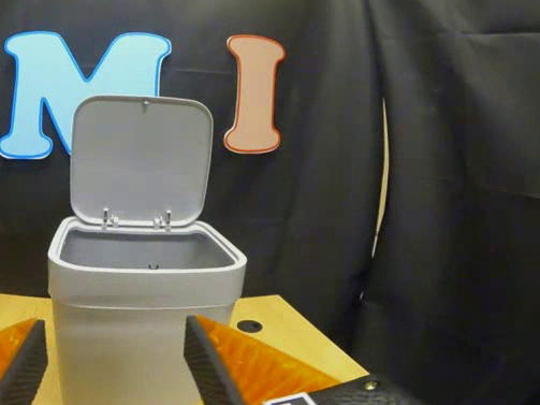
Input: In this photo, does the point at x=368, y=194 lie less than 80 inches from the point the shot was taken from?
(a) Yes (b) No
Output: a
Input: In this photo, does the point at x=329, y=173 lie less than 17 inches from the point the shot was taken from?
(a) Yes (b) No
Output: b
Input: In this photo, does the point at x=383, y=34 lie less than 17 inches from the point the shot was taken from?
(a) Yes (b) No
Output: b
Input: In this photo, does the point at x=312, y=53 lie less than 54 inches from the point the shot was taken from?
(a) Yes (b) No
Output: a
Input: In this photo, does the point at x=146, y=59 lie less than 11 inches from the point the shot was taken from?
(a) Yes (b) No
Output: b
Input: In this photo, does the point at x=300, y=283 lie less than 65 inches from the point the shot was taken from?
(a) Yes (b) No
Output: a
